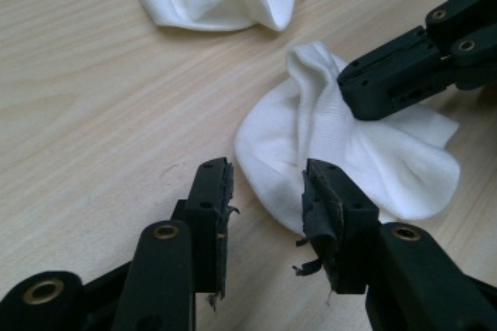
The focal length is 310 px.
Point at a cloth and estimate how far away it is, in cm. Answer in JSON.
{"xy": [299, 126], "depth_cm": 12.5}
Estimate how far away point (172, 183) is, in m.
0.124
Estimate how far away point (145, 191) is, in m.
0.121
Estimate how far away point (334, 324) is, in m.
0.104
